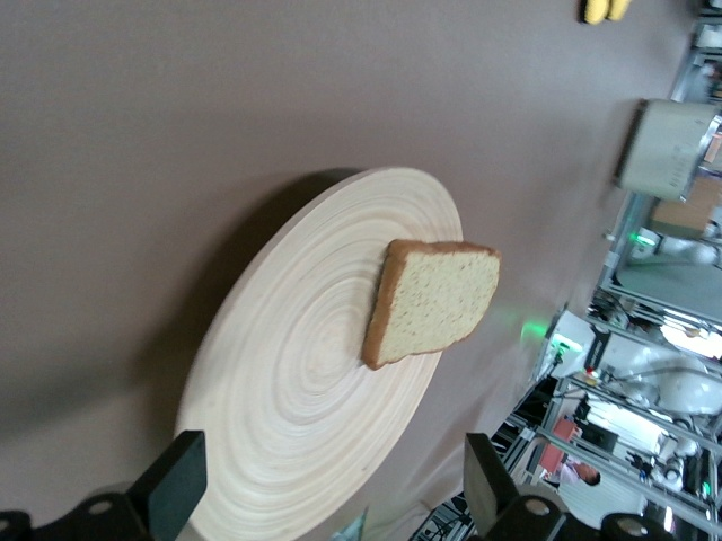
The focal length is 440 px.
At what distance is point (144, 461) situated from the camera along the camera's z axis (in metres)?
0.248

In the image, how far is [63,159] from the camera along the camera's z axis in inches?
6.53

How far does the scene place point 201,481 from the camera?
0.146 metres

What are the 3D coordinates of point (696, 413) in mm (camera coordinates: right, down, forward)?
(822, 341, 1072)

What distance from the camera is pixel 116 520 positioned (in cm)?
9.8

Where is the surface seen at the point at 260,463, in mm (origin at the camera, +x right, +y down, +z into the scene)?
(-72, 129, 298)

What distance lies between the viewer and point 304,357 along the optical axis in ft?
1.045

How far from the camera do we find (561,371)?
4.261 feet

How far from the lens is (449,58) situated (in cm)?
35.8

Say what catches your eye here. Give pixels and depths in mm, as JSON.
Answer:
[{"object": "plate", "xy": [304, 384], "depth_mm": 330}]

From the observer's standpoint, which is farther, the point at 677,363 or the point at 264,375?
the point at 677,363

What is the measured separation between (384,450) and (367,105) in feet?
1.059

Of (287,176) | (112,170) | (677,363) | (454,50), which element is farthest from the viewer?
(677,363)

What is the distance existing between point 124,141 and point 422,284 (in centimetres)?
24.4

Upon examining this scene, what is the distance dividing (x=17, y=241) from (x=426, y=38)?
0.289 metres

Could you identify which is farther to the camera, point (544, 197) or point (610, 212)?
point (610, 212)

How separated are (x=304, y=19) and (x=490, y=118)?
0.284 metres

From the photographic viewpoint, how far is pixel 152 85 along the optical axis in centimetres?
18.3
